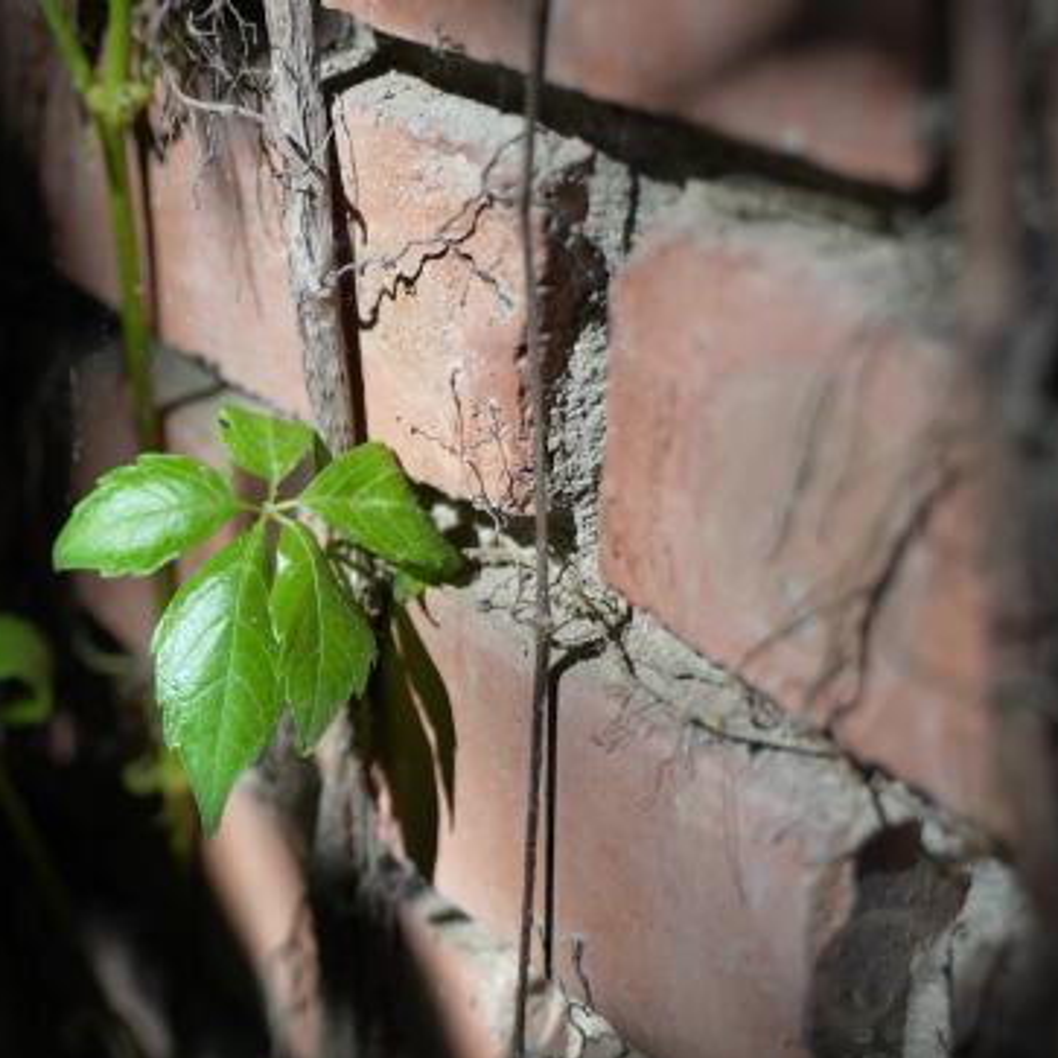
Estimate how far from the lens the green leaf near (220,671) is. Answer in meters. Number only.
0.438
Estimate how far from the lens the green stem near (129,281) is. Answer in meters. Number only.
0.528
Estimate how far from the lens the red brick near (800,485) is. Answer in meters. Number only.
0.370
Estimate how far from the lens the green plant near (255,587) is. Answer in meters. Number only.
0.444
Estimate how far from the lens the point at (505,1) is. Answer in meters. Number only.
0.399
